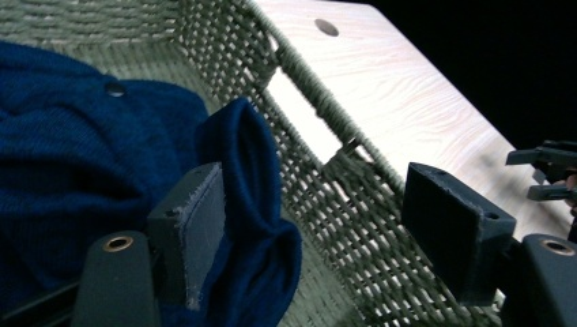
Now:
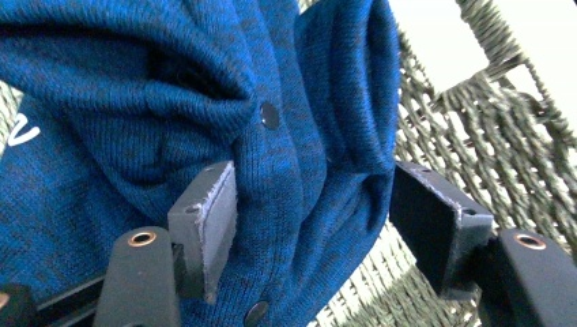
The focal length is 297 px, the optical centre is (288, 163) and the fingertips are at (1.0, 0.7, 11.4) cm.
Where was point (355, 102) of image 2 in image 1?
[236, 186]
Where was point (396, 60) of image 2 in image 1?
[273, 150]
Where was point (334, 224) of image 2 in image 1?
[248, 288]
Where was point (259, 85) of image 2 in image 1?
[160, 181]
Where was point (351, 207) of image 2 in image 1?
[269, 273]
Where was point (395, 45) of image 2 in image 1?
[269, 140]
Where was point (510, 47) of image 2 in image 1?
[349, 133]
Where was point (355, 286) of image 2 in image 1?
out of view
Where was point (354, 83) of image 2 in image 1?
[233, 173]
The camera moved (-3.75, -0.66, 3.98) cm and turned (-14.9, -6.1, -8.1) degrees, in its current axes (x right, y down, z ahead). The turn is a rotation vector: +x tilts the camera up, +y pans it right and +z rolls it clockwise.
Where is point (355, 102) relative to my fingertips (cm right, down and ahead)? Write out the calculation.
In image 1: (236, 186)
Lens distortion: small
With the camera's turn undone = (236, 186) rotated by (14.9, 6.1, 8.1) degrees = (270, 103)
Parallax in x = 270 − 355 = -85 px
Pixels from centre = 270 − 288 = -18 px
Depth = (focal length × move right − pixels from centre × move ahead) / parallax = (297 × (-3.75) − (-18) × 3.98) / (-85) = (-1113.75 − (-71.64)) / (-85) = -1042.11 / (-85) = 12.3 cm
Right of the camera = (x − centre x) × depth / focal length = (355 − 288) × 12.3 / 297 = 2.8 cm
Down from the camera = (y − centre y) × depth / focal length = (102 − 163) × 12.3 / 297 = -2.5 cm
Offset = (right, down, depth) − fingertips = (2.8, -2.5, 12.3) − (1.0, 0.7, 11.4) = (1.8, -3.2, 0.9) cm
Would closing now pinch that exact spot? no
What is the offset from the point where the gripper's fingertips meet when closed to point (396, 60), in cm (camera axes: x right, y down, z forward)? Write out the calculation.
In image 1: (273, 150)
Lens distortion: small
With the camera's turn undone = (273, 150) rotated by (14.9, 6.1, 8.1) degrees = (313, 70)
Parallax in x = 313 − 396 = -83 px
Pixels from centre = 313 − 288 = 25 px
Depth = (focal length × move right − pixels from centre × move ahead) / parallax = (297 × (-3.75) − 25 × 3.98) / (-83) = (-1113.75 − 99.5) / (-83) = -1213.25 / (-83) = 14.6 cm
Right of the camera = (x − centre x) × depth / focal length = (396 − 288) × 14.6 / 297 = 5.3 cm
Down from the camera = (y − centre y) × depth / focal length = (60 − 163) × 14.6 / 297 = -5.1 cm
Offset = (right, down, depth) − fingertips = (5.3, -5.1, 14.6) − (1.0, 0.7, 11.4) = (4.3, -5.8, 3.2) cm
Would closing now pinch that exact spot? no
